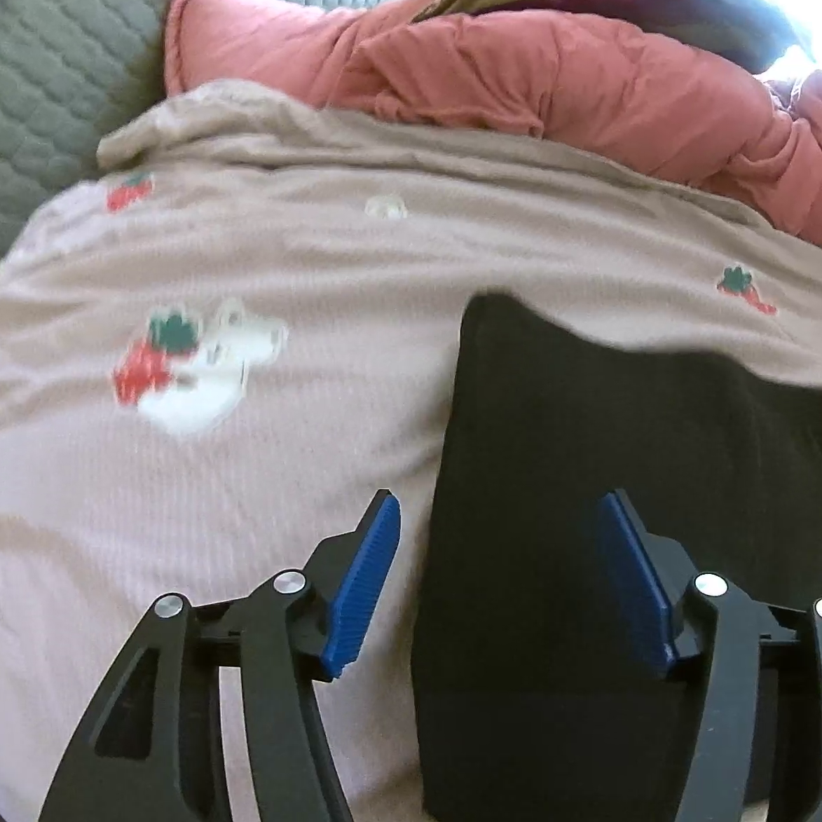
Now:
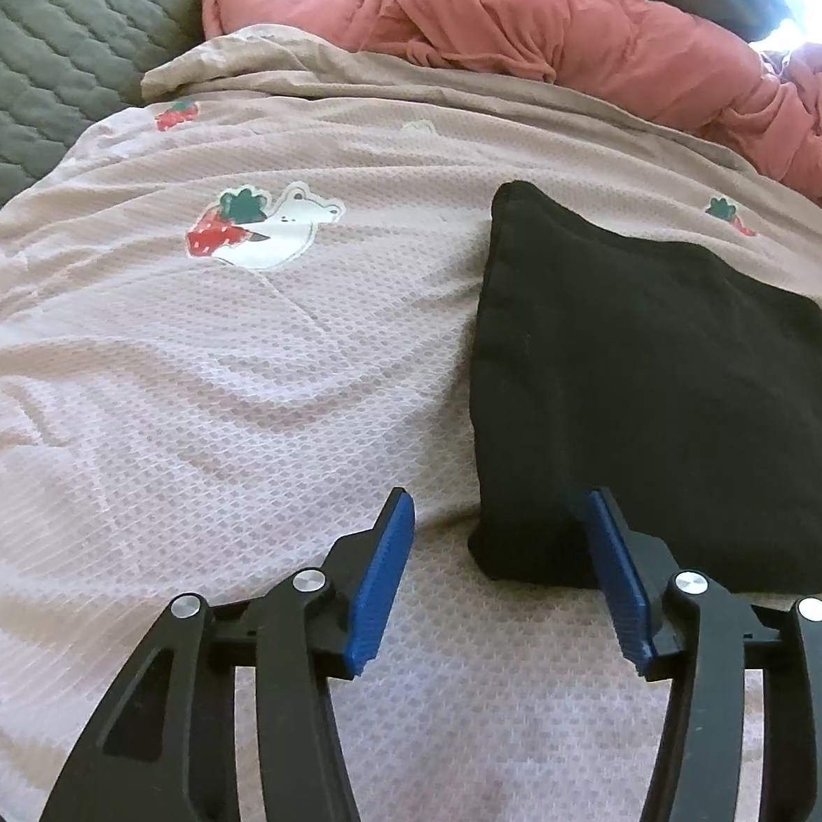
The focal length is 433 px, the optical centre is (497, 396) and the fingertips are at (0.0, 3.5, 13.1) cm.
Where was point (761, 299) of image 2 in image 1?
[785, 411]
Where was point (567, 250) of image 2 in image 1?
[552, 384]
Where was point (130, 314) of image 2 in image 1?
[58, 483]
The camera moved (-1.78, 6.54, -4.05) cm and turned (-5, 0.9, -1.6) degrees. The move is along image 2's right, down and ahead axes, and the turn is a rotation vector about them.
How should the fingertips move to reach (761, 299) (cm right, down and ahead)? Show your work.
Match in image 1: (785, 411)
Lens distortion: too large to triangulate
Depth ≈ 26.8 cm
Right of the camera ≈ 19.3 cm
Down from the camera ≈ -7.1 cm
From the fingertips = (right, down, depth) - fingertips = (19.3, -7.1, 26.8) - (0.0, 3.5, 13.1) = (19.3, -10.6, 13.7) cm
Between the fingers? no
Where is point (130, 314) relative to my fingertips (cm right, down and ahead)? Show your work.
Match in image 1: (58, 483)
Lens distortion: too large to triangulate
Depth ≈ 15.7 cm
Right of the camera ≈ -18.6 cm
Down from the camera ≈ -4.1 cm
From the fingertips = (right, down, depth) - fingertips = (-18.6, -4.1, 15.7) - (0.0, 3.5, 13.1) = (-18.6, -7.6, 2.6) cm
Between the fingers? no
